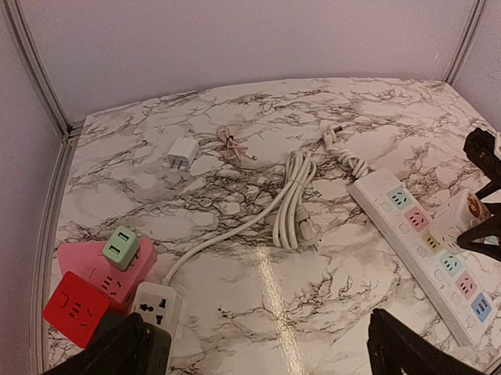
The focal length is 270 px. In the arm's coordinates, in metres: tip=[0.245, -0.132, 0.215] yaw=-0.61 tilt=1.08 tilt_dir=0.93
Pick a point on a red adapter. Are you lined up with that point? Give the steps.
Red adapter: pixel (75, 308)
Going straight down, the gripper lands at: (251, 352)
Error right in the picture ≈ -0.169 m
Error up in the picture ≈ 0.017 m
Picture right, in the arm's axes = (cos(yaw), sin(yaw)) = (cos(-0.61), sin(-0.61)) = (0.820, -0.573)
Picture up, in the arm's axes = (-sin(yaw), cos(yaw)) = (0.573, 0.820)
Move = error right × picture right + error up × picture up = -0.169 × (0.820, -0.573) + 0.017 × (0.573, 0.820) = (-0.129, 0.111) m
New position = tip + move = (0.245, -0.132) + (-0.129, 0.111) = (0.116, -0.021) m
Distance to move = √((-0.129)² + 0.111²) = 0.170 m
Lined up (within 0.02 m)? 0.170 ≥ 0.02, so no
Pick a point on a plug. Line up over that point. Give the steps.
Plug: pixel (182, 154)
Going straight down, the gripper lands at: (251, 352)
Error right in the picture ≈ -0.111 m
Error up in the picture ≈ 0.283 m
Picture right, in the arm's axes = (cos(yaw), sin(yaw)) = (cos(-0.61), sin(-0.61)) = (0.820, -0.573)
Picture up, in the arm's axes = (-sin(yaw), cos(yaw)) = (0.573, 0.820)
Move = error right × picture right + error up × picture up = -0.111 × (0.820, -0.573) + 0.283 × (0.573, 0.820) = (0.071, 0.296) m
New position = tip + move = (0.245, -0.132) + (0.071, 0.296) = (0.316, 0.164) m
Distance to move = √(0.071² + 0.296²) = 0.304 m
Lined up before moving (within 0.02 m)? 0.304 ≥ 0.02, so no
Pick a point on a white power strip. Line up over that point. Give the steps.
White power strip: pixel (456, 293)
Going straight down, the gripper lands at: (251, 352)
Error right in the picture ≈ 0.274 m
Error up in the picture ≈ 0.036 m
Picture right, in the arm's axes = (cos(yaw), sin(yaw)) = (cos(-0.61), sin(-0.61)) = (0.820, -0.573)
Picture up, in the arm's axes = (-sin(yaw), cos(yaw)) = (0.573, 0.820)
Move = error right × picture right + error up × picture up = 0.274 × (0.820, -0.573) + 0.036 × (0.573, 0.820) = (0.245, -0.127) m
New position = tip + move = (0.245, -0.132) + (0.245, -0.127) = (0.490, -0.259) m
Distance to move = √(0.245² + (-0.127)²) = 0.276 m
Lined up before moving (within 0.02 m)? 0.276 ≥ 0.02, so no
